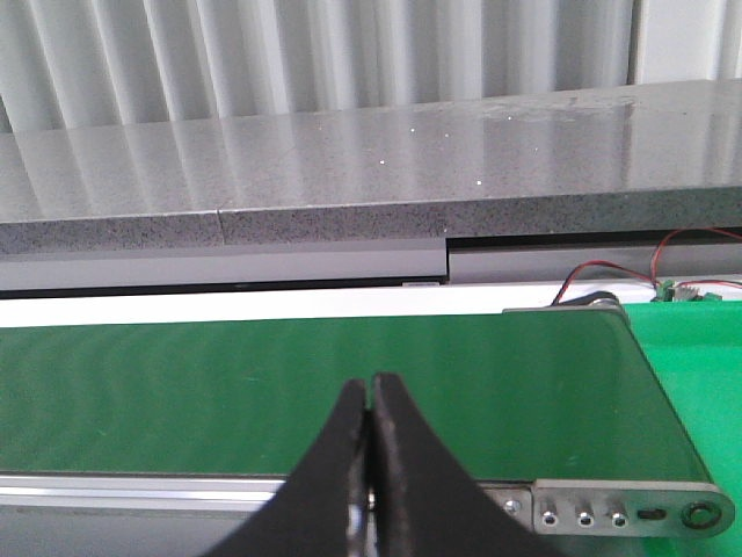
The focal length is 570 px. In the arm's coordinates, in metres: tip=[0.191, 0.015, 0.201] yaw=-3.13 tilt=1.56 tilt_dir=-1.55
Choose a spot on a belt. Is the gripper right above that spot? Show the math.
Belt: at (233, 396)
Going straight down, the gripper lands: below the image
Error right in the image ≈ -0.097 m
Error up in the image ≈ 0.184 m
Image right, in the arm's axes = (cos(yaw), sin(yaw)) = (cos(-3.13), sin(-3.13)) = (-1.000, -0.012)
Image up, in the arm's axes = (-sin(yaw), cos(yaw)) = (0.012, -1.000)
Move = error right × image right + error up × image up = -0.097 × (-1.000, -0.012) + 0.184 × (0.012, -1.000) = (0.099, -0.183) m
New position = tip + move = (0.191, 0.015) + (0.099, -0.183) = (0.290, -0.168) m
Distance to move = √(0.099² + (-0.183)²) = 0.208 m
Lined up (within 0.02 m)? 0.208 ≥ 0.02, so no
